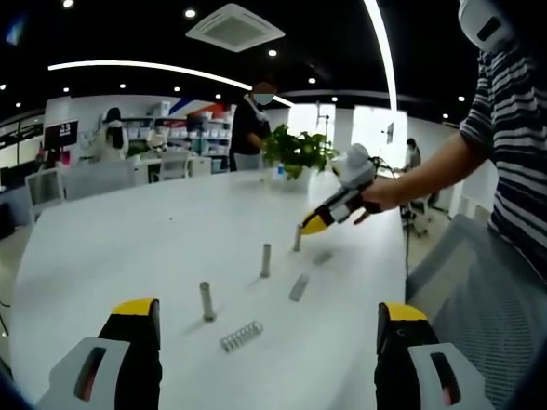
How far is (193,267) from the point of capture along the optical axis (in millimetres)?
317

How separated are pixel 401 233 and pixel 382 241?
125 mm

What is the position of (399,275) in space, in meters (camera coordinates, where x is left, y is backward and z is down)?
(-0.251, -0.316, 0.138)

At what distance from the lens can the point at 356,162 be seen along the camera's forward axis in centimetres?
32.7

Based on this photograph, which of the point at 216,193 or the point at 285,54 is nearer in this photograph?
the point at 216,193

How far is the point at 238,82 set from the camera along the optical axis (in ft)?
13.481

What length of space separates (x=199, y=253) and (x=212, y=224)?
0.501 ft

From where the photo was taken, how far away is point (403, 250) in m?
0.418

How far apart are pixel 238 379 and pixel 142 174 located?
2983 mm

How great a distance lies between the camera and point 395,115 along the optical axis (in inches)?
152.89

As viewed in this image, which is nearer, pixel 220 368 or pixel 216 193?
pixel 220 368

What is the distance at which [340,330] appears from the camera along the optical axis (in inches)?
8.02

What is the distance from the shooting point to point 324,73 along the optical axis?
3680mm

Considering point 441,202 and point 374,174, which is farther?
point 441,202

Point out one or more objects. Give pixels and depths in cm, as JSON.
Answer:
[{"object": "potted plant", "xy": [294, 149], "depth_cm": 95.1}]

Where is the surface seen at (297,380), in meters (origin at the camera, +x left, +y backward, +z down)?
(-0.024, -0.137, 0.174)

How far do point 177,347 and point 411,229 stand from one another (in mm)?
3477

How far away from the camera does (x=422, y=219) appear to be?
268.4 cm
